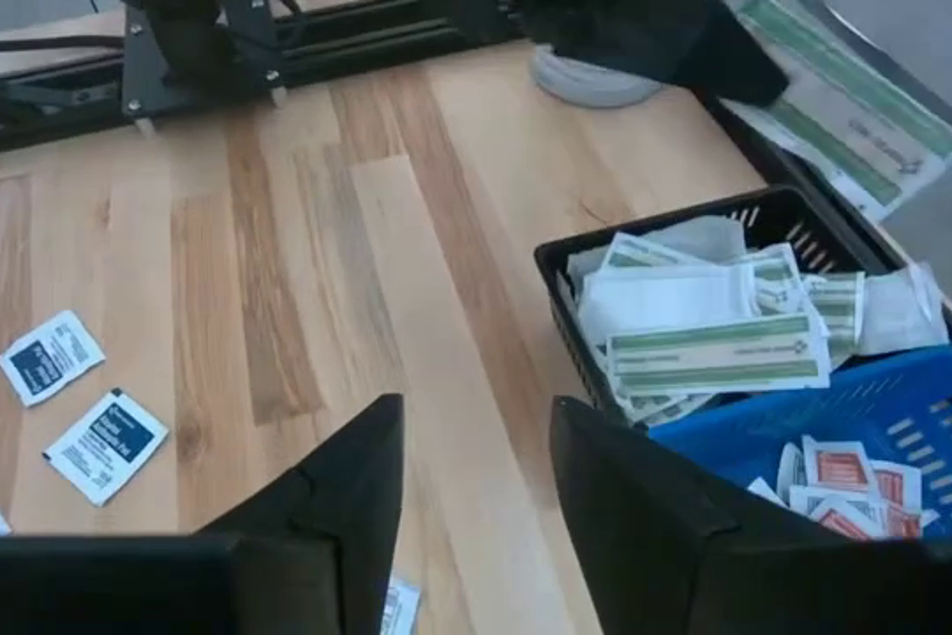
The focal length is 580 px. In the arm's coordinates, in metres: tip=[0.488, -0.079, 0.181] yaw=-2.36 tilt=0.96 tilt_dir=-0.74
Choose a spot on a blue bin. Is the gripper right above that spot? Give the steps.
Blue bin: at (903, 404)
Where the gripper would land: (474, 590)
Offset right in the image ≈ 0.205 m
Offset up in the image ≈ 0.075 m
Image right, in the arm's axes = (cos(yaw), sin(yaw)) = (cos(-2.36), sin(-2.36)) = (-0.710, -0.704)
Image up, in the arm's axes = (-sin(yaw), cos(yaw)) = (0.704, -0.710)
Move = offset right · image right + offset up · image up = 0.205 · (-0.710, -0.704) + 0.075 · (0.704, -0.710) = (-0.093, -0.198) m
New position = tip + move = (0.488, -0.079) + (-0.093, -0.198) = (0.395, -0.277) m
Distance to move = √((-0.093)² + (-0.198)²) = 0.219 m
Lined up (within 0.02 m)? 0.219 ≥ 0.02, so no
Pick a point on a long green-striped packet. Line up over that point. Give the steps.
Long green-striped packet: at (750, 355)
Where the gripper would land: (474, 590)
Offset right in the image ≈ 0.126 m
Offset up in the image ≈ 0.086 m
Image right, in the arm's axes = (cos(yaw), sin(yaw)) = (cos(-2.36), sin(-2.36)) = (-0.710, -0.704)
Image up, in the arm's axes = (-sin(yaw), cos(yaw)) = (0.704, -0.710)
Move = offset right · image right + offset up · image up = 0.126 · (-0.710, -0.704) + 0.086 · (0.704, -0.710) = (-0.029, -0.150) m
New position = tip + move = (0.488, -0.079) + (-0.029, -0.150) = (0.459, -0.229) m
Distance to move = √((-0.029)² + (-0.150)²) = 0.153 m
Lined up before moving (within 0.02 m)? 0.153 ≥ 0.02, so no
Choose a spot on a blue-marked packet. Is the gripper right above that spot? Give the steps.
Blue-marked packet: at (99, 452)
Where the gripper would land: (474, 590)
Offset right in the image ≈ -0.200 m
Offset up in the image ≈ 0.069 m
Image right, in the arm's axes = (cos(yaw), sin(yaw)) = (cos(-2.36), sin(-2.36)) = (-0.710, -0.704)
Image up, in the arm's axes = (-sin(yaw), cos(yaw)) = (0.704, -0.710)
Move = offset right · image right + offset up · image up = -0.200 · (-0.710, -0.704) + 0.069 · (0.704, -0.710) = (0.191, 0.092) m
New position = tip + move = (0.488, -0.079) + (0.191, 0.092) = (0.679, 0.013) m
Distance to move = √(0.191² + 0.092²) = 0.212 m
Lined up (within 0.02 m)? 0.212 ≥ 0.02, so no
